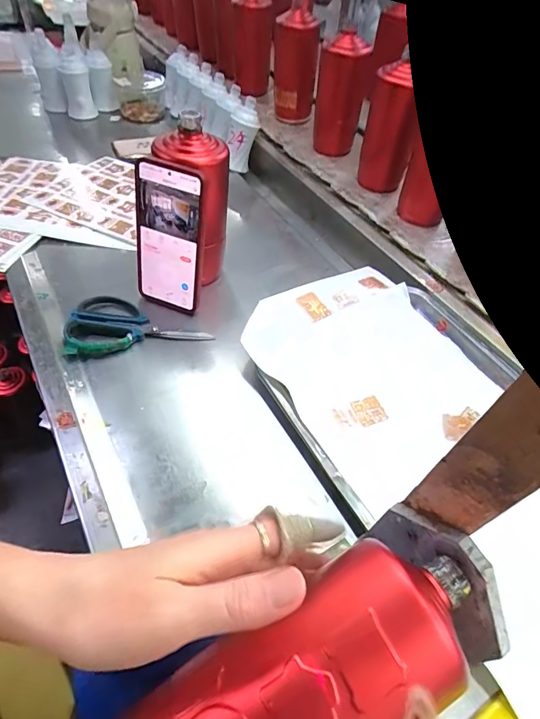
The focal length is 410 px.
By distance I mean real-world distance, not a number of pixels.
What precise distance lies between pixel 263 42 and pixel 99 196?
546 millimetres

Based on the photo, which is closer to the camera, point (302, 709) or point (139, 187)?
point (302, 709)

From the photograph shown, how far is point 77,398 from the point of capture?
1.389 ft

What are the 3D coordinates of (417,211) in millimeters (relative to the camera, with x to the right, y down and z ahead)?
(247, -249, 691)

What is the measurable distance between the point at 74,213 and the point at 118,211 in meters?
0.065

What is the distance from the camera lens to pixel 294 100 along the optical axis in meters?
0.849

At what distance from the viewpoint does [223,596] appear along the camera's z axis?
0.180 metres

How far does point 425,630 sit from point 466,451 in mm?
93

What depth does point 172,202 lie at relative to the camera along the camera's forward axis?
0.447 metres

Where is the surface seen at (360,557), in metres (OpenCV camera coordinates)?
(0.052, 0.114, 0.237)

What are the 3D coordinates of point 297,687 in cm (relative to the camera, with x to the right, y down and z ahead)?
(1.3, 15.5, 19.4)

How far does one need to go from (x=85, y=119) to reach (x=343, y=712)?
42.98 inches

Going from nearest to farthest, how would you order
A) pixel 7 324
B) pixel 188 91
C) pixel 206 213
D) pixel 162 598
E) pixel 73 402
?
pixel 162 598 → pixel 73 402 → pixel 206 213 → pixel 188 91 → pixel 7 324

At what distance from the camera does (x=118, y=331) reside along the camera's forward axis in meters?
0.481

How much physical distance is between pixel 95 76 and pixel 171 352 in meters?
0.833

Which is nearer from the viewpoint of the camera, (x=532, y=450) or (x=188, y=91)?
(x=532, y=450)

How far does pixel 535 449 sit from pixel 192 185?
384 mm

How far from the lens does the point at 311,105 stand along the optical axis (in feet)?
2.867

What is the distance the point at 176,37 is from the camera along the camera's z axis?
139.8cm

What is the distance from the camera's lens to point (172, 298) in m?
0.513

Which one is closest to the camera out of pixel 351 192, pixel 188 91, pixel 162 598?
pixel 162 598

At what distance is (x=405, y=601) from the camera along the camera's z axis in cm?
21.7

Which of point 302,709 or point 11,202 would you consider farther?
point 11,202
